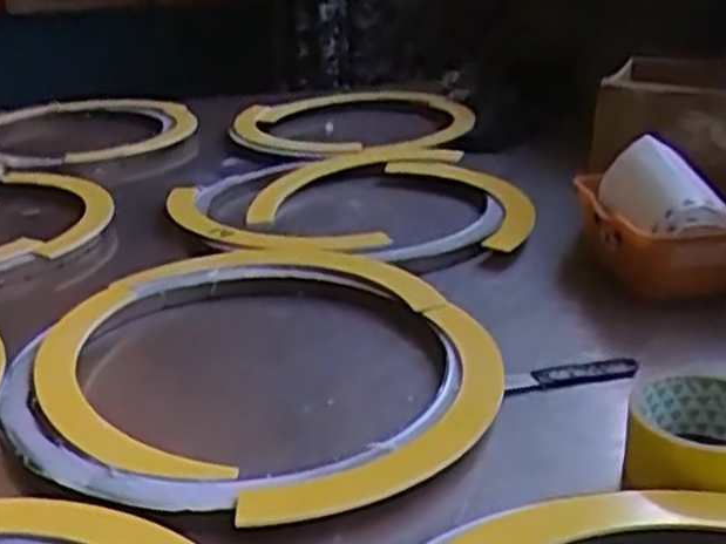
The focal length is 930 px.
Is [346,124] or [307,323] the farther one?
[346,124]

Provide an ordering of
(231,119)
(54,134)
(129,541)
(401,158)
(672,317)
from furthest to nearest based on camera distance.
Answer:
(54,134) > (231,119) > (401,158) > (672,317) > (129,541)

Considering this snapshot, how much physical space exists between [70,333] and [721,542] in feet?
1.558

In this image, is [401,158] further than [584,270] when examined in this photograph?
Yes

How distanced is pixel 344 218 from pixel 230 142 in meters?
0.260

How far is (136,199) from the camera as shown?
99.6 centimetres

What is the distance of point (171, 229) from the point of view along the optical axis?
930 mm

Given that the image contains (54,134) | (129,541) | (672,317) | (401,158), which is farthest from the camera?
(54,134)

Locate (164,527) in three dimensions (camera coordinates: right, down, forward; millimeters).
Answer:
(-106, 137, 492)

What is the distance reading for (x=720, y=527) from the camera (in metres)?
0.491

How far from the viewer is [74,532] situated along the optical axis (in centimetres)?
48.8

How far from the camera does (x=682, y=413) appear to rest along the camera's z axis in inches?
22.92

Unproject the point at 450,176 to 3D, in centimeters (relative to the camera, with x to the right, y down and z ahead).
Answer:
(9.8, -10.6, 103.3)

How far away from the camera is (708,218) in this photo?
711mm

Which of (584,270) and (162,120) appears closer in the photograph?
(584,270)

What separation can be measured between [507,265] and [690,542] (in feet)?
1.228

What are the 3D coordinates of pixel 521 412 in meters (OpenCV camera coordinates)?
(0.107, 0.095, 0.632)

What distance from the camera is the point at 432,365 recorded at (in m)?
0.688

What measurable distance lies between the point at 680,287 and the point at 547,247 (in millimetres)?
134

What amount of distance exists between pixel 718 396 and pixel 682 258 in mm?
184

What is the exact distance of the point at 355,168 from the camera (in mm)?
1046

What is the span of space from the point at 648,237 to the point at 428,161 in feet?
1.287

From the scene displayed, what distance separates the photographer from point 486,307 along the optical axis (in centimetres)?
78.7
